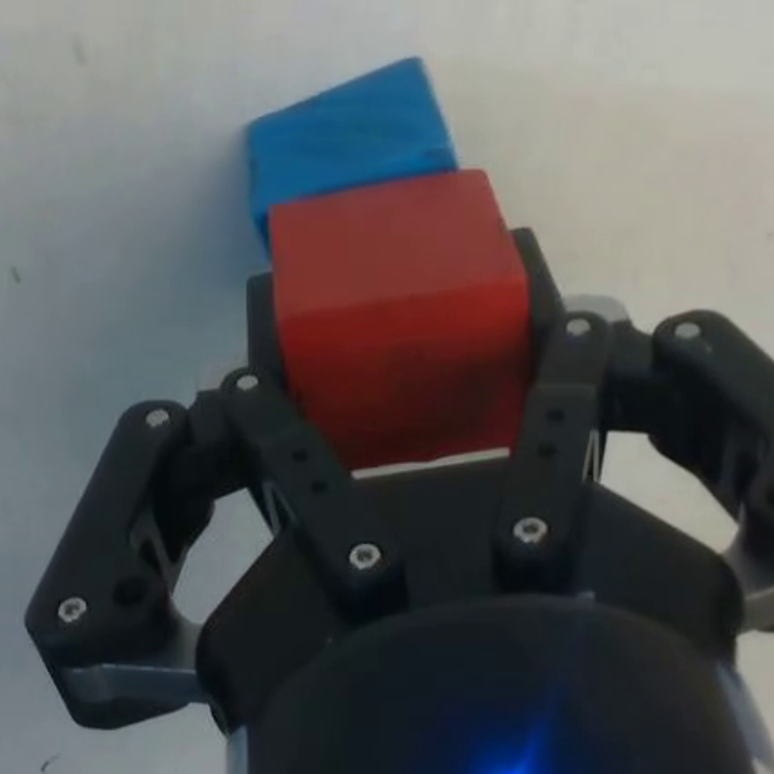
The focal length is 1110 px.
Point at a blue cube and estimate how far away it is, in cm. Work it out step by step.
Location: (342, 134)
Endpoints: (248, 189), (438, 109)
Size in the image = √((438 − 248)² + (189 − 109)²) = 206 px
True size ≈ 4.9 cm
Depth = focal length × true size / size in the image = 1110 × 4.9 / 206 = 26.4 cm
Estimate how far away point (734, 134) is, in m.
0.31
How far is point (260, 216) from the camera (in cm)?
25.9
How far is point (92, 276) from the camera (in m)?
0.33
